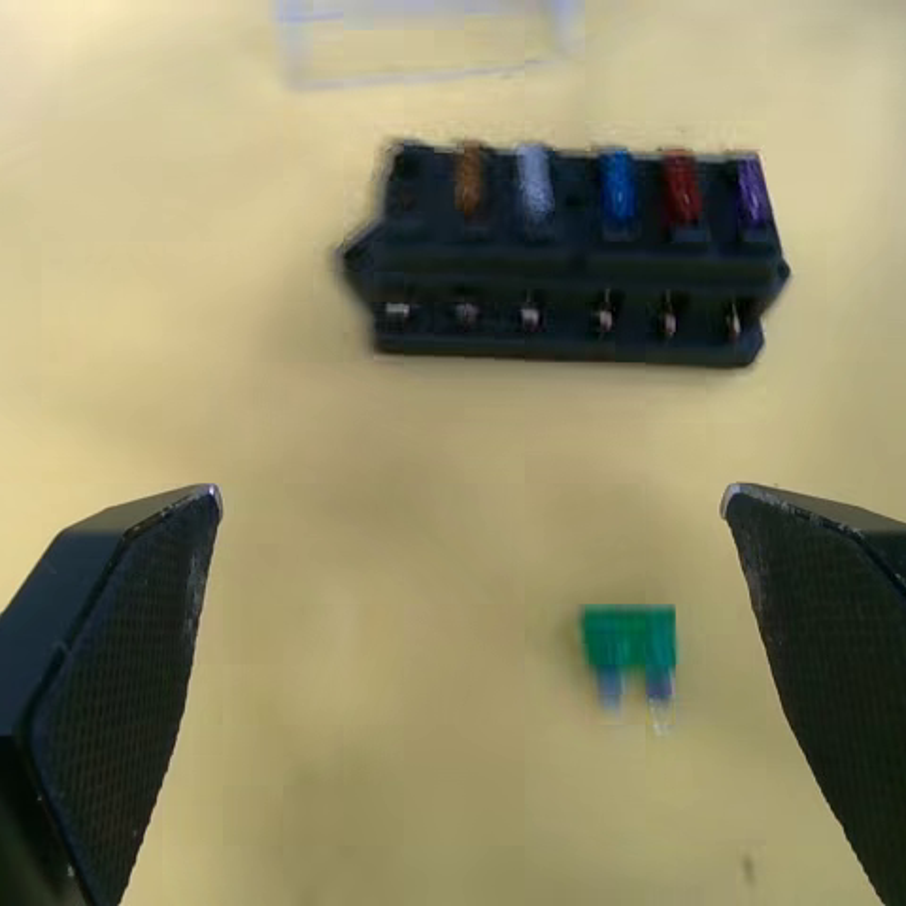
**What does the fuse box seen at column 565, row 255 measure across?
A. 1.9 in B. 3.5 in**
A.

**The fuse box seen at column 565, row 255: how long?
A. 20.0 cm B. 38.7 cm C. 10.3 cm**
C.

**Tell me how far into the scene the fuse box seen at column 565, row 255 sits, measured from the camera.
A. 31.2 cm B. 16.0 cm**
B.

